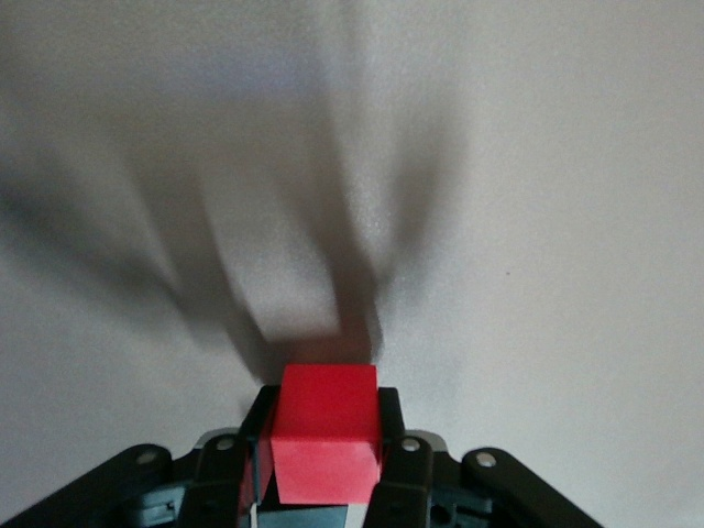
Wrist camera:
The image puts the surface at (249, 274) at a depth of 133 mm.
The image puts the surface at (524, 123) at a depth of 116 mm.
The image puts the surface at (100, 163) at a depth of 110 mm.
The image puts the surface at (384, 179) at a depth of 121 mm.
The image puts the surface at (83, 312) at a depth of 135 mm.
